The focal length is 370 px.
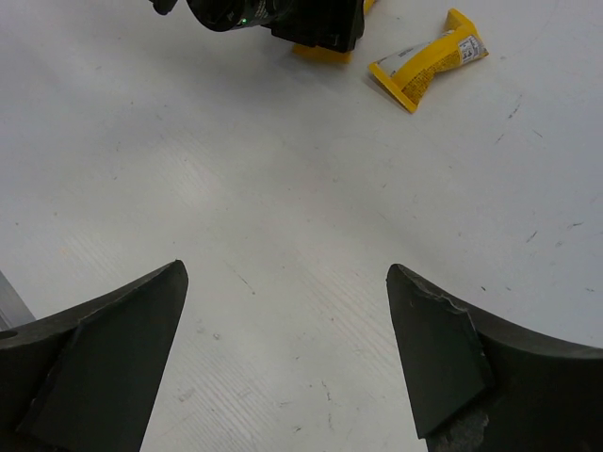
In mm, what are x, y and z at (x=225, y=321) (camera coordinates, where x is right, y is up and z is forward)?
(-66, -78, 319)

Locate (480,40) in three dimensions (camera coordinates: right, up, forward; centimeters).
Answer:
(18.9, 20.1, 38.5)

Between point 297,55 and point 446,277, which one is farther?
point 297,55

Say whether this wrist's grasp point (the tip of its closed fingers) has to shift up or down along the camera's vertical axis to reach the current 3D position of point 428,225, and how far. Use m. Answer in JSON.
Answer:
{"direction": "up", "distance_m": 0.022}

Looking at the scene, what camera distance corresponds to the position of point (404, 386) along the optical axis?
298mm

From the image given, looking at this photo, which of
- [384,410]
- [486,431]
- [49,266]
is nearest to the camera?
[486,431]

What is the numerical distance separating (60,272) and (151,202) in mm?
103

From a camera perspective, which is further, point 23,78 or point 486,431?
point 23,78

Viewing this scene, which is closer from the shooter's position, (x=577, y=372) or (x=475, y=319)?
(x=577, y=372)

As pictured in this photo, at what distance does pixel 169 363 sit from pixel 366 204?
0.735 feet

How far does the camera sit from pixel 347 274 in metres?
0.329

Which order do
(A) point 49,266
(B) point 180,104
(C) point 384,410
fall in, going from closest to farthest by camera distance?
(C) point 384,410, (A) point 49,266, (B) point 180,104

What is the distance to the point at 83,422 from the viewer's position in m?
0.081

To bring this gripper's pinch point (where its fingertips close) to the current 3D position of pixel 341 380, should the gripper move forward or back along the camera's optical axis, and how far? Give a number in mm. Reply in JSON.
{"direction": "forward", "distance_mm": 152}

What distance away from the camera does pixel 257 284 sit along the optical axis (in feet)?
1.078

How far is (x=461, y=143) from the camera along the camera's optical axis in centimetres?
36.6

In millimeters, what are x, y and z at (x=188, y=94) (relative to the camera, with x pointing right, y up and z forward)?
(-122, 148, 395)

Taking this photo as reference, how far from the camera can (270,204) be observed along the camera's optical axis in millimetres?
352

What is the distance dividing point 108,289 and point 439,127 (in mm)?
354

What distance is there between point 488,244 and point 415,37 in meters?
0.245

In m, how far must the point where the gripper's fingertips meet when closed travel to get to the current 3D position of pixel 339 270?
0.186

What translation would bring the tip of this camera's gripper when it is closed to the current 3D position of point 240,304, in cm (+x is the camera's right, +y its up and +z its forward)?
(-4.7, -4.7, 17.4)

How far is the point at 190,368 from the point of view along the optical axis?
30.8 cm

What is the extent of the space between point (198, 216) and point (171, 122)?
111mm

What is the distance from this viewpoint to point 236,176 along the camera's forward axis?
0.363 m

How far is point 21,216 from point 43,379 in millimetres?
370

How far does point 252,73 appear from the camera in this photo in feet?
1.315
